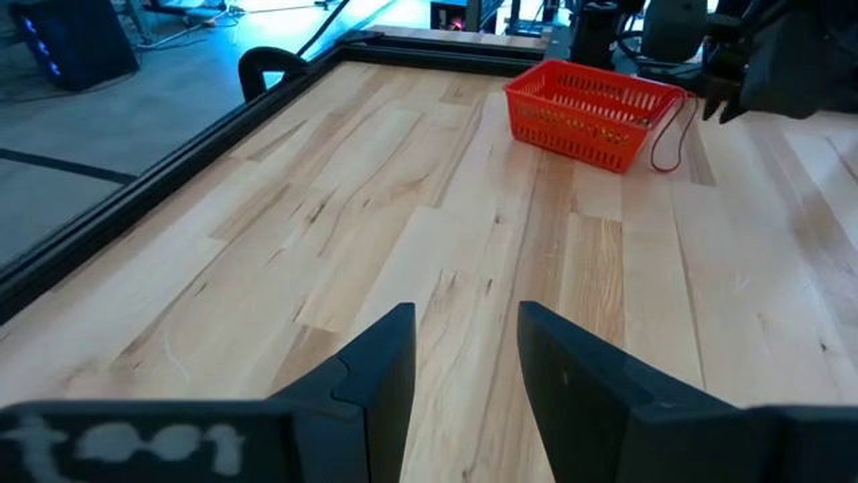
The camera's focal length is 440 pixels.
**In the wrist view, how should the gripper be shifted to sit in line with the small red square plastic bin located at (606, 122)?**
right: 5.8 inches, up: 1.1 inches

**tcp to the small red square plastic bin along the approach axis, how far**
12.2 inches

